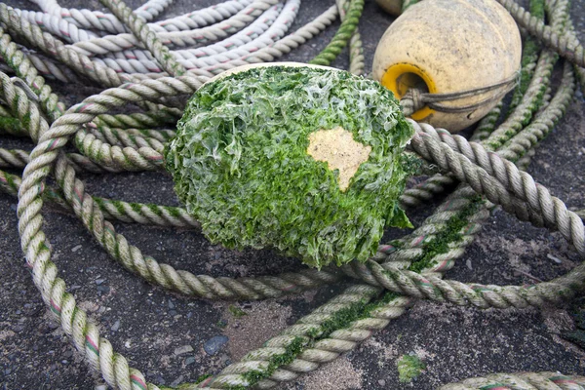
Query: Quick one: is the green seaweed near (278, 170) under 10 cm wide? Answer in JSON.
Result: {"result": false}
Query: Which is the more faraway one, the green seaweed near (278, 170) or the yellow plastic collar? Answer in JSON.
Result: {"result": "yellow plastic collar"}
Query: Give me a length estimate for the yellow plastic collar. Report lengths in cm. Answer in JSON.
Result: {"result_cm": 8.7}
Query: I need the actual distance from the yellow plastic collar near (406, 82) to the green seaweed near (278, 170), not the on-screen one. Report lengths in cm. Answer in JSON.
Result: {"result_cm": 36.3}
